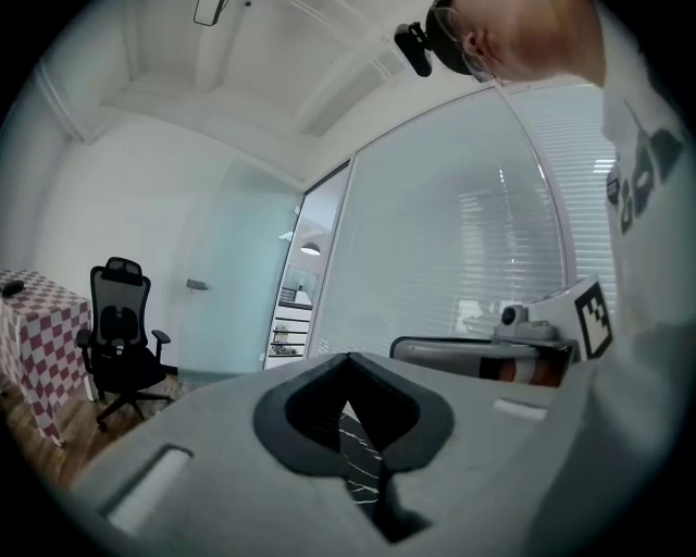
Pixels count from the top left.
Seen from the camera, the spot at (262, 254) lies at a depth of 163 centimeters.
Straight-line distance, the spot at (291, 311) to the spot at (262, 254): 98 centimeters.
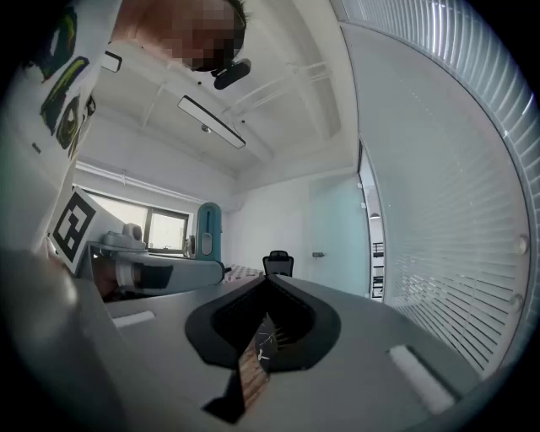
Seen from the camera, the spot at (376, 221) lies at a depth of 513 centimeters.
Straight-line distance, the spot at (376, 221) to the spot at (180, 196): 755 centimeters.
